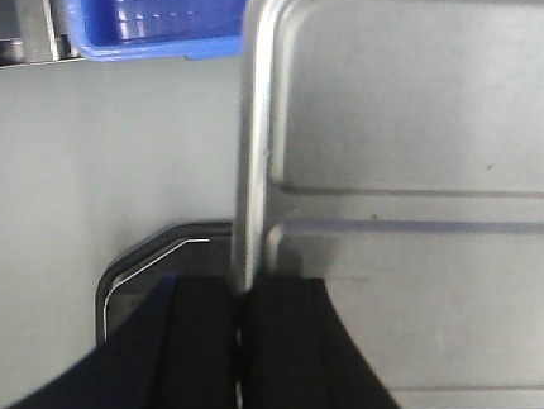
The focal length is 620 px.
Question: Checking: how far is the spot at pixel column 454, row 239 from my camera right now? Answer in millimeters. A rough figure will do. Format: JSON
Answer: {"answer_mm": 128}

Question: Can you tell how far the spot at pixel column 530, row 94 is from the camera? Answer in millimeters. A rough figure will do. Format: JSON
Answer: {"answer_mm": 121}

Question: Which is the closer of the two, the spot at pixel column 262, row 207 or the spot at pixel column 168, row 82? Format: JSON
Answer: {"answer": "spot at pixel column 262, row 207"}

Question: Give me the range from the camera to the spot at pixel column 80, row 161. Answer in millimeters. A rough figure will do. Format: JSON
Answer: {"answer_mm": 957}

